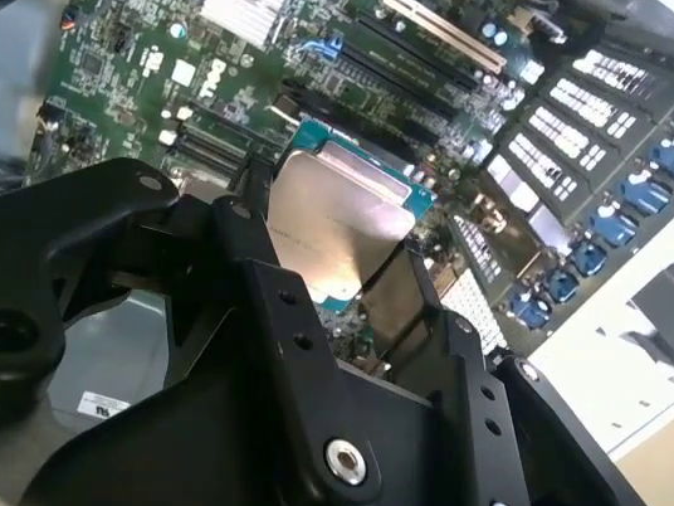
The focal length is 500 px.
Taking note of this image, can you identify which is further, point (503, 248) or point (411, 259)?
point (503, 248)

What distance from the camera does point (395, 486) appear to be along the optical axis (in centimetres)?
7.2

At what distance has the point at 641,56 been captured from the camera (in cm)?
26.1

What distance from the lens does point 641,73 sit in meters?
0.258

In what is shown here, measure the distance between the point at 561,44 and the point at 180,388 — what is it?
10.88 inches

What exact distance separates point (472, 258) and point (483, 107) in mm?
104

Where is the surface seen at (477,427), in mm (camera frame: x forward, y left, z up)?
(83, -23, -29)

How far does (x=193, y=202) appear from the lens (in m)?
0.115

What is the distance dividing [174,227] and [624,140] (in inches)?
9.25

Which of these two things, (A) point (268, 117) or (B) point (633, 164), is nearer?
(B) point (633, 164)

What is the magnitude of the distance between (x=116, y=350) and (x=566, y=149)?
328mm

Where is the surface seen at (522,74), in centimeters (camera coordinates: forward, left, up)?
(32.7, -12.1, 11.7)

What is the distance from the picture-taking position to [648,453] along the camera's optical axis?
2162mm

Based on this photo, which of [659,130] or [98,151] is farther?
[98,151]

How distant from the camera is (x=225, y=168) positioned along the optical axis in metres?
0.349

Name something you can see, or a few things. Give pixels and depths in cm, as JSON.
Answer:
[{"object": "cpu", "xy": [340, 219], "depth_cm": 14.6}]

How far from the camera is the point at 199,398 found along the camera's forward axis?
0.232 feet

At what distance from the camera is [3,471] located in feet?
0.173
